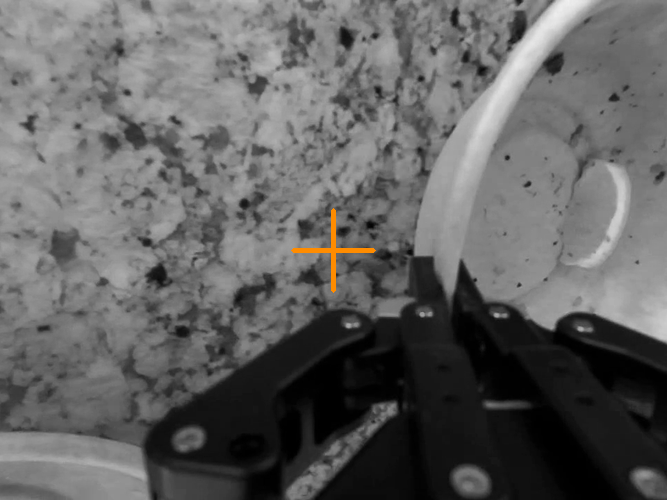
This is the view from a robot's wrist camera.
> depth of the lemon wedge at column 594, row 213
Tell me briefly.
The camera is 24.5 cm from the lemon wedge at column 594, row 213.
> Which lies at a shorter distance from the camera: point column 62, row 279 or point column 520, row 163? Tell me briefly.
That's point column 62, row 279.
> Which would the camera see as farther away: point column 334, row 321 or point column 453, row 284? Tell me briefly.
Point column 453, row 284 is the more distant one.
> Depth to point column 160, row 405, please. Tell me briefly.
Estimated at 23.1 cm.
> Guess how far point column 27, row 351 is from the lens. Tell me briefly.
The depth is 19.9 cm.
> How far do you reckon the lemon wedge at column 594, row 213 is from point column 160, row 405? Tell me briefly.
They're about 22.3 cm apart.
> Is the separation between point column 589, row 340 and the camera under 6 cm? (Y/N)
N
